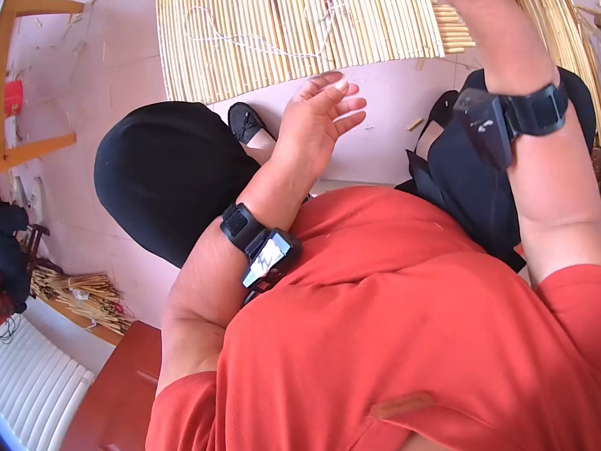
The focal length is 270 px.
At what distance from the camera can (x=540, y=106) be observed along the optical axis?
12.0cm

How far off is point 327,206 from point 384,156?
15.09 inches

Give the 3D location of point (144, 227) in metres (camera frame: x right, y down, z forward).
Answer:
(-0.189, 0.006, 0.287)

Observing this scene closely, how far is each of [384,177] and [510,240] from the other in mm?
418

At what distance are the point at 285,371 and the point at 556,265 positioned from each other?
0.761 feet

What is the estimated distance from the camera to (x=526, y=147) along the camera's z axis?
0.507 ft

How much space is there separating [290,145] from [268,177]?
4.0 cm

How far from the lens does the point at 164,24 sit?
11.12 inches

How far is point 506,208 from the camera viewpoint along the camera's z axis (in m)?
0.249

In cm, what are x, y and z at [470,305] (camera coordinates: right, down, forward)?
(11.9, 6.1, 16.1)

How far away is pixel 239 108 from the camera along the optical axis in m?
0.586

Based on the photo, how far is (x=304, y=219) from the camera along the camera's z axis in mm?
313

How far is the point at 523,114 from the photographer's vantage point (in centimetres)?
13.7

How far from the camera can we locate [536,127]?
0.433ft

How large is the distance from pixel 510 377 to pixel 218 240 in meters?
0.286

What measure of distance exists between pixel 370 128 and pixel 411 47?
34.8cm

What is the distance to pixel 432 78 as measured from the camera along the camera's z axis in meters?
0.505

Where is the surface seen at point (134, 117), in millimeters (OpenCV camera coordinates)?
(-189, -111, 240)
